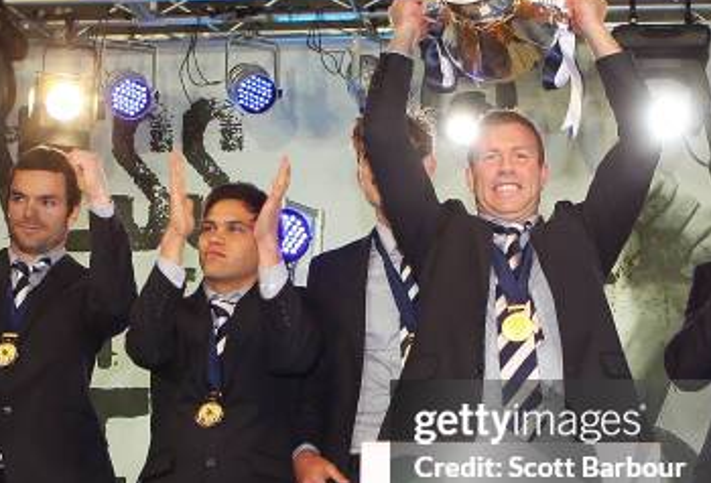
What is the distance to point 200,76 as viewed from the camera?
25.6ft

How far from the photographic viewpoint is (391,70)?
3808 mm

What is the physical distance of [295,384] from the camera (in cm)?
417

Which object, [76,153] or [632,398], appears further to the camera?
[76,153]

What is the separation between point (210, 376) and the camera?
410cm

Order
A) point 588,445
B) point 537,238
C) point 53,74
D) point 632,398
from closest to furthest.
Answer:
point 588,445, point 632,398, point 537,238, point 53,74

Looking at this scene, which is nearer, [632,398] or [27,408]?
[632,398]

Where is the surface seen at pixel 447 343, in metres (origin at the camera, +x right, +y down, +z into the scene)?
(0.21, 0.23, 3.41)

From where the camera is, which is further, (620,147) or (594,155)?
(594,155)

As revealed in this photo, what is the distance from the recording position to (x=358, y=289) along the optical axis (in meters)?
4.16

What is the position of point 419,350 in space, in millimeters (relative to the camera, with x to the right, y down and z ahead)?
(146, 248, 3442)

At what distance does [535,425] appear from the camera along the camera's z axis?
8.41 feet

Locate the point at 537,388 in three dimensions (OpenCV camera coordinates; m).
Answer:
(0.39, 0.31, 3.22)

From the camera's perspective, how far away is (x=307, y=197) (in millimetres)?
7617

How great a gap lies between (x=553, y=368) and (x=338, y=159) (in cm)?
426

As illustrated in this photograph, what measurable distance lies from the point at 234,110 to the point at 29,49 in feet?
3.65

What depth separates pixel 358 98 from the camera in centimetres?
747

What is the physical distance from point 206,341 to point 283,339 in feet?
0.92

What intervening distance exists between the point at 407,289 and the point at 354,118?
3.68 meters

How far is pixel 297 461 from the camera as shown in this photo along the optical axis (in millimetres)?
3997

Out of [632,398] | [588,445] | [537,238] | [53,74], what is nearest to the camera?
[588,445]

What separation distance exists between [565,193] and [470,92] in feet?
2.26

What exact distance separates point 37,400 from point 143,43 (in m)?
3.93
